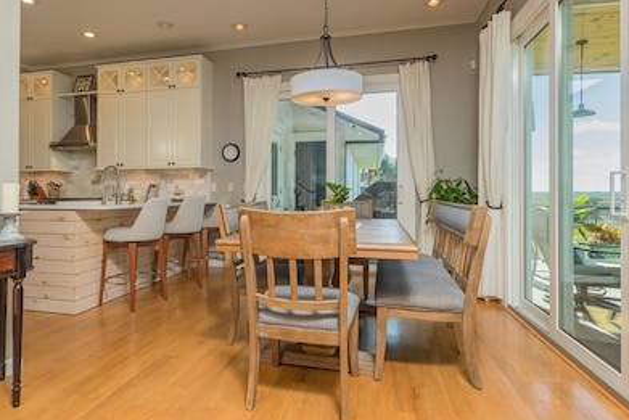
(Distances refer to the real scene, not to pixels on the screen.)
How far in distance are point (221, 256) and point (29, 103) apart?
3.52 metres

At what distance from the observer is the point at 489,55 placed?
366 centimetres

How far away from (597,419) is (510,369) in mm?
484

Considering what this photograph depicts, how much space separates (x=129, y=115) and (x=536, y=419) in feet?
16.4

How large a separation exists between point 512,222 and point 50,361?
353 cm

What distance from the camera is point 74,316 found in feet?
9.68

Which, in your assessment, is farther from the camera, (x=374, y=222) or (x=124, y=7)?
(x=124, y=7)

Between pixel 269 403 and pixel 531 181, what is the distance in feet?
8.79

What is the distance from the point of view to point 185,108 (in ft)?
15.7

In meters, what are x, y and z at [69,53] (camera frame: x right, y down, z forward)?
(-3.40, -2.16, 4.96)

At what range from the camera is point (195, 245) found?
447 centimetres

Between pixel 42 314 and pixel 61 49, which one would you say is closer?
pixel 42 314

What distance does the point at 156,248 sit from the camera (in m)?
3.88

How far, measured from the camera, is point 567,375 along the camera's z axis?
2.42 m

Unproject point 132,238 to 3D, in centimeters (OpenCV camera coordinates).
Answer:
(-153, 24, 313)

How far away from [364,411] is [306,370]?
1.53ft

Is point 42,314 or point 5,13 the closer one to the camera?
point 5,13

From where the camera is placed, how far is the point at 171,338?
259 cm

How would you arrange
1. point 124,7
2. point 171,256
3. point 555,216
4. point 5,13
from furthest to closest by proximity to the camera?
point 171,256
point 124,7
point 555,216
point 5,13

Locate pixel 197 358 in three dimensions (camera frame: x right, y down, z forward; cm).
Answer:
(-71, 87, 232)

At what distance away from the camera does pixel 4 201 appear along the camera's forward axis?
174 centimetres

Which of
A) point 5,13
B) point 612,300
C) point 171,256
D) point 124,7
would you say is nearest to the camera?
point 5,13

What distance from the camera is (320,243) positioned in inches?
64.5
